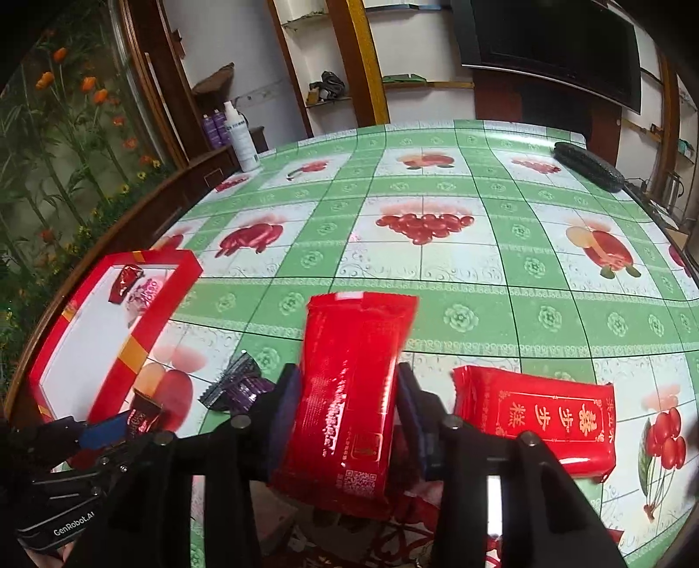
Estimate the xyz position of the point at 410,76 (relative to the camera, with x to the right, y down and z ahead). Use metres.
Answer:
(0.343, -1.188, 1.017)

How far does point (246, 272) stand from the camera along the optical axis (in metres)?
0.25

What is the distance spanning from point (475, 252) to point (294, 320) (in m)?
0.16

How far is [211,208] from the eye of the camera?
41.2 cm

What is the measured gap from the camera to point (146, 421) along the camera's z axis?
5.46 inches

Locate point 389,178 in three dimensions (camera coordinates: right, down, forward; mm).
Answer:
(59, -164, 329)

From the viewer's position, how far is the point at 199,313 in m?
0.23

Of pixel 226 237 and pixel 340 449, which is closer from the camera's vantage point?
pixel 340 449

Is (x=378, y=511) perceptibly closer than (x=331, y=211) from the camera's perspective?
Yes

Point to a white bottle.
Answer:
(240, 136)

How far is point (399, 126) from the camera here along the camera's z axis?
437mm

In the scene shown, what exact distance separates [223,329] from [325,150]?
17.21 inches

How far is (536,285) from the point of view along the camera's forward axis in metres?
0.17

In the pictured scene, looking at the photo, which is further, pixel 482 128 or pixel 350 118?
pixel 350 118

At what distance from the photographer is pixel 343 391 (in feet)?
0.36

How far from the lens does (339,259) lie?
233 mm

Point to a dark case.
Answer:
[587,165]

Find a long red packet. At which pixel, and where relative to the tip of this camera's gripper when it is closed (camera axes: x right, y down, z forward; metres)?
(349, 393), offset (0.001, 0.002, -0.021)

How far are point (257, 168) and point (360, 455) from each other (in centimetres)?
59.1

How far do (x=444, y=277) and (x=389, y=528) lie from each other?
0.17 meters
